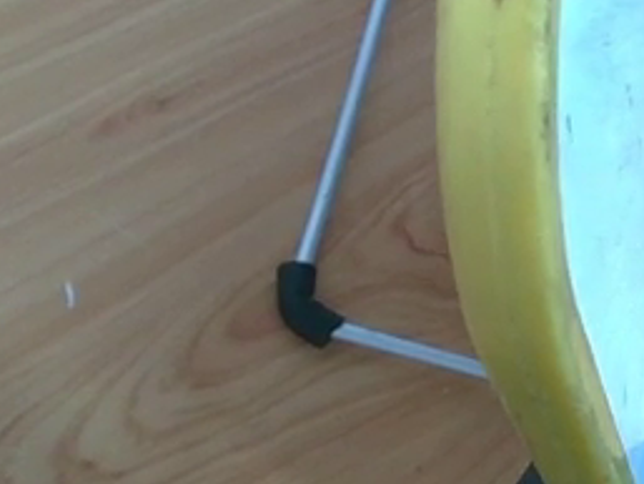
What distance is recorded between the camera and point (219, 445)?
29.5 centimetres

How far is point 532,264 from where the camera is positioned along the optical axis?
3.14 inches

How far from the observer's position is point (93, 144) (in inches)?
12.74

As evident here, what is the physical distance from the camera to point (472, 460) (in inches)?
12.17

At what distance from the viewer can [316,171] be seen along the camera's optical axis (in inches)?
13.31

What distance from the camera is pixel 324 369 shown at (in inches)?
12.23

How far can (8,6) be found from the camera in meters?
0.34

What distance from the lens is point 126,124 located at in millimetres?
329

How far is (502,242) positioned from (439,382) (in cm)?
24.3

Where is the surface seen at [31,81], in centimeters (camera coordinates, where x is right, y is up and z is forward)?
(-7.4, 4.2, 32.7)

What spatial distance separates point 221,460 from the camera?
29.3cm

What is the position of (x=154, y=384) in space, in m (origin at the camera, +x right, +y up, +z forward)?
(-0.041, -0.037, 0.298)

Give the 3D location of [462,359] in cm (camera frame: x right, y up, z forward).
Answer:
(4.1, -3.4, 31.9)
